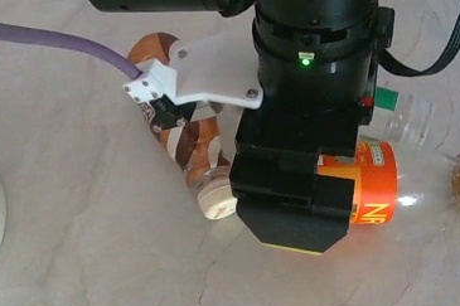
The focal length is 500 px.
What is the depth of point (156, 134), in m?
0.401
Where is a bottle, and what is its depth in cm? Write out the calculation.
Position in the image: (405, 183)
Opposite edges: (408, 222), (410, 145)
Apparent span = √((410 - 408)² + (222 - 145)²) = 77 px
Real span ≈ 5.8 cm
Depth = focal length × real span / apparent span = 500 × 5.8 / 77 = 37.7 cm
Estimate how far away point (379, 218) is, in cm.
33.5
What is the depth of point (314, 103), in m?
0.246
